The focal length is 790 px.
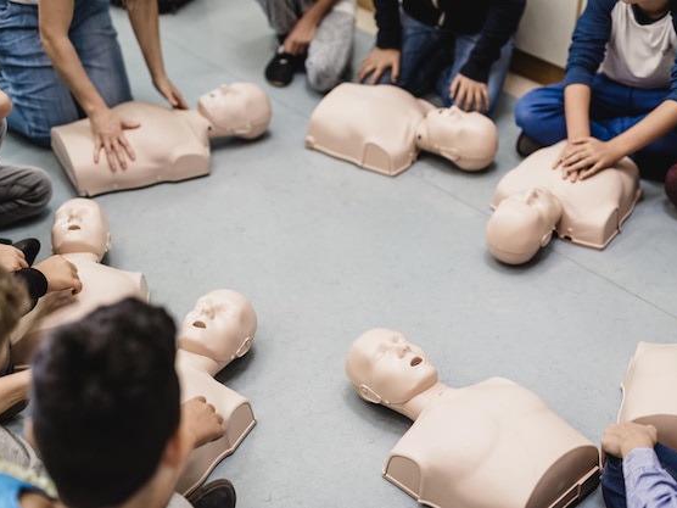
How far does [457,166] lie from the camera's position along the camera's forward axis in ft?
6.24

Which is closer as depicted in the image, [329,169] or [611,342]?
[611,342]

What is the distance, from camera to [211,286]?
5.20ft

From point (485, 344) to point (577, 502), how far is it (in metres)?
0.35

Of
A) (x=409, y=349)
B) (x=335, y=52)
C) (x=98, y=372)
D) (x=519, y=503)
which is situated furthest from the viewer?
(x=335, y=52)

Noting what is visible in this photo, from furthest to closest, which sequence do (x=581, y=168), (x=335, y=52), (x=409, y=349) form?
(x=335, y=52)
(x=581, y=168)
(x=409, y=349)

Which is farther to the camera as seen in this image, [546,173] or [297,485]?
[546,173]

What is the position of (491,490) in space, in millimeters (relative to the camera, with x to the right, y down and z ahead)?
(212, 328, 1091)

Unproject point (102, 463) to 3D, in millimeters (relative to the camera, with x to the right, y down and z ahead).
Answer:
(-209, 186, 697)

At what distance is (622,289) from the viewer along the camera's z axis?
156cm

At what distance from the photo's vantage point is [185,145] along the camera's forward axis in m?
1.83

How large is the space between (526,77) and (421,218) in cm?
77

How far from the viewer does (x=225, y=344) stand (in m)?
1.33

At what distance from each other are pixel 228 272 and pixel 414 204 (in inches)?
18.2

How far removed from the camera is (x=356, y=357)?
1.30m

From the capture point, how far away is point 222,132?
76.4 inches

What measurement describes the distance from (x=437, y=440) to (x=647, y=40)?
1.08m

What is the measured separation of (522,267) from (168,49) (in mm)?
1377

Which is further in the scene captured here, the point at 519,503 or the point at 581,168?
the point at 581,168

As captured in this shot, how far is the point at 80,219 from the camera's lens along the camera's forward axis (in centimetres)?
154

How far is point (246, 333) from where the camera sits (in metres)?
1.38

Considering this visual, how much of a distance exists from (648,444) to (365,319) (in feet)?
1.91

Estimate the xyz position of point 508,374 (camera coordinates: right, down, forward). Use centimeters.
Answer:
(30, 21, 139)
